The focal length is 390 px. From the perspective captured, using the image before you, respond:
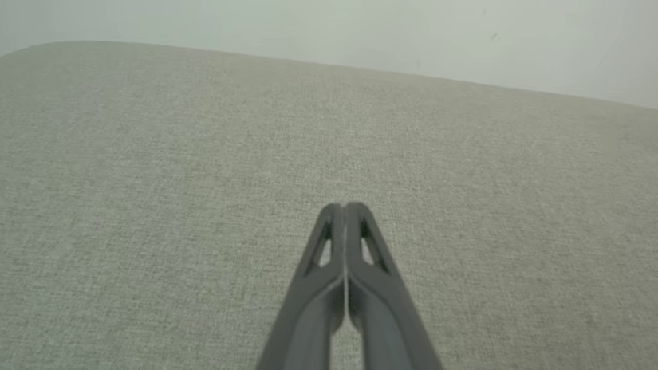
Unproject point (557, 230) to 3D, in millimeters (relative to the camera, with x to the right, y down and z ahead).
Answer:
(136, 27, 233)

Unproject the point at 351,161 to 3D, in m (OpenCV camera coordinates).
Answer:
(0.014, -0.016, 0.263)

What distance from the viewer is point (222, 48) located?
0.68m

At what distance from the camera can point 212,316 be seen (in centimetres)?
17.6

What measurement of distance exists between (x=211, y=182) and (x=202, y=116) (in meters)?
0.08

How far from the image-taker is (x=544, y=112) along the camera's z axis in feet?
1.20

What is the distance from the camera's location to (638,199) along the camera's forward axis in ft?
0.87

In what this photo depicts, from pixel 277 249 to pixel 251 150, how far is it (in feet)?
0.29

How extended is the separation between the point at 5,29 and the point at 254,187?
0.75 m

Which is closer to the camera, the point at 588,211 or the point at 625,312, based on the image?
the point at 625,312

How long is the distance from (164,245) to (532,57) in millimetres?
695

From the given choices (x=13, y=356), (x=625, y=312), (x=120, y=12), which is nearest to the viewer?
(x=13, y=356)

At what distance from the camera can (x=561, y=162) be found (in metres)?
0.29

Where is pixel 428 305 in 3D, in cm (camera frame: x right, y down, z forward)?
(4.7, 5.6, 18.8)

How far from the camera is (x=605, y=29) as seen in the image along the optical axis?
63.5 centimetres

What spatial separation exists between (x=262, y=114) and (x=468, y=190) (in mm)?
162

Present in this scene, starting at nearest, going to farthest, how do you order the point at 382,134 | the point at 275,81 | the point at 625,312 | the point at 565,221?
the point at 625,312 → the point at 565,221 → the point at 382,134 → the point at 275,81

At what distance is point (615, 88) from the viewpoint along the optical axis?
2.302 feet

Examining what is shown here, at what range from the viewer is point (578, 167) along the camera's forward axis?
0.29 metres

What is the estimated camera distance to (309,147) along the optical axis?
0.888 ft

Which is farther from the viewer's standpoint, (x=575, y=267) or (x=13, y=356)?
(x=575, y=267)

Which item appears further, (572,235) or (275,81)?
(275,81)

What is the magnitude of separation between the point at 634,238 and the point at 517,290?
0.10 m
